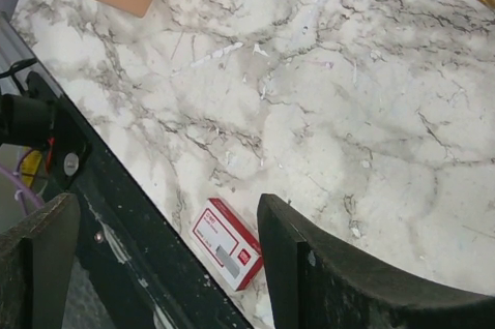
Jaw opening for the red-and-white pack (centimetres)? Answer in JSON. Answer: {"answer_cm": 4.1}
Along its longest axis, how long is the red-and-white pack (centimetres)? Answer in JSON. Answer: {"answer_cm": 6.7}
